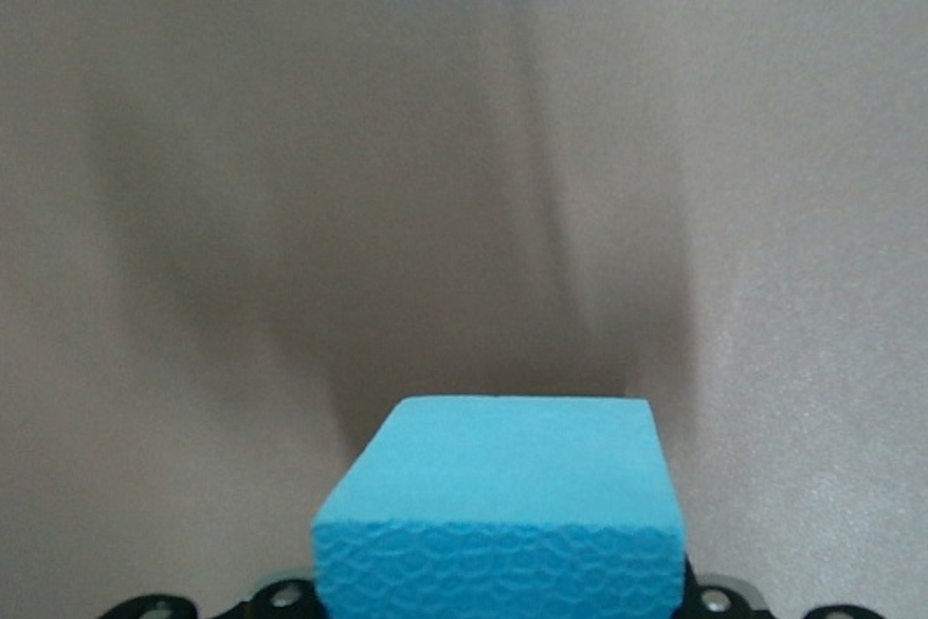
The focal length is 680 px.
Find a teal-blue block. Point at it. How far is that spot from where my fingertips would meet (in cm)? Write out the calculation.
Where the fingertips would meet: at (518, 559), depth: about 16.4 cm
Teal-blue block: at (499, 544), depth: about 10.1 cm
Forward = object depth - fingertip depth = 10.1 - 16.4 = -6.3 cm
Right of the fingertips: about 0.1 cm
Down from the fingertips: about -2.6 cm
Straight-line distance = sqrt(forward^2 + right^2 + down^2) = sqrt((-6.3)^2 + 0.1^2 + (-2.6)^2) = 6.8 cm
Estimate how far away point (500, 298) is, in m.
0.173
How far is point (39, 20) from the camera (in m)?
0.170
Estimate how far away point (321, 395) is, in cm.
18.2
